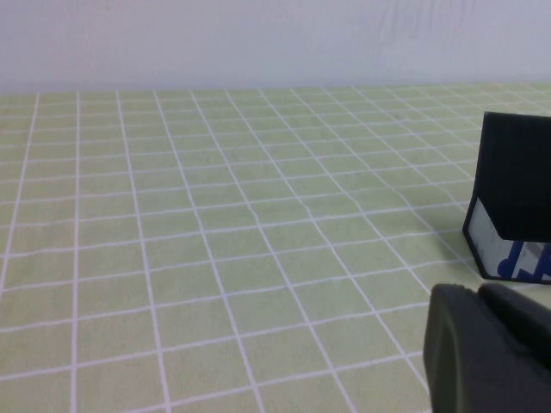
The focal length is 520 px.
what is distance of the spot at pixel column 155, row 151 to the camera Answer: About 55 cm.
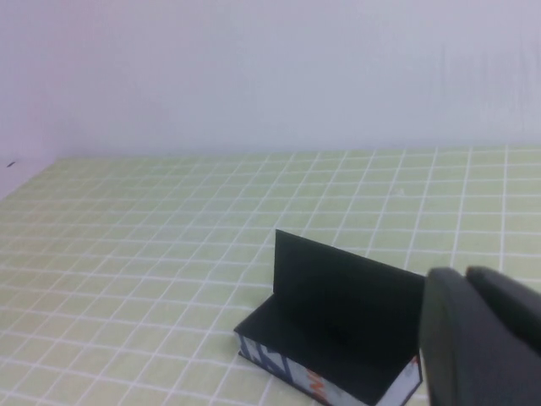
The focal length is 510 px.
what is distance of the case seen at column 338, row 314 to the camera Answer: About 48 cm.
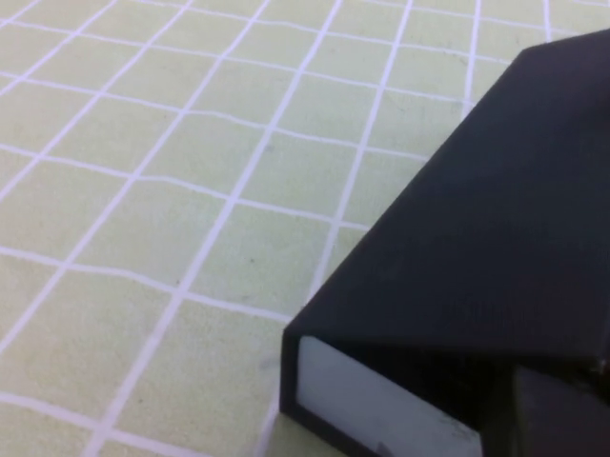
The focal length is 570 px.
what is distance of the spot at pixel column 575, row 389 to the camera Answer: About 8 cm.
